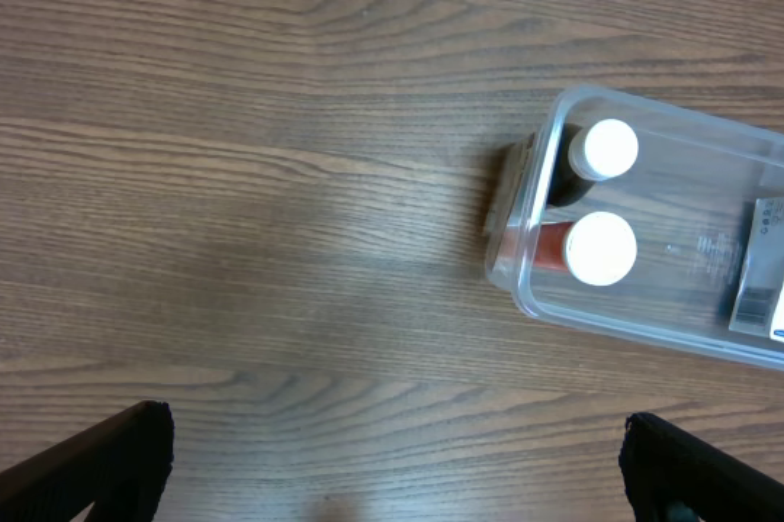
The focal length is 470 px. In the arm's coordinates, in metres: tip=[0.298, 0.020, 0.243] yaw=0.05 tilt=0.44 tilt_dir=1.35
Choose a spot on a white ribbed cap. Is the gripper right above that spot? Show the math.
White ribbed cap: pixel (604, 145)
Where the gripper would land: (352, 297)
Error right in the image ≈ 0.124 m
Error up in the image ≈ 0.089 m
Image right, in the arm's axes = (cos(yaw), sin(yaw)) = (cos(0.05), sin(0.05)) = (0.999, 0.050)
Image up, in the arm's axes = (-sin(yaw), cos(yaw)) = (-0.050, 0.999)
Move = error right × image right + error up × image up = 0.124 × (0.999, 0.050) + 0.089 × (-0.050, 0.999) = (0.119, 0.095) m
New position = tip + move = (0.298, 0.020) + (0.119, 0.095) = (0.417, 0.115) m
Distance to move = √(0.119² + 0.095²) = 0.152 m
Lined up (within 0.02 m)? 0.152 ≥ 0.02, so no
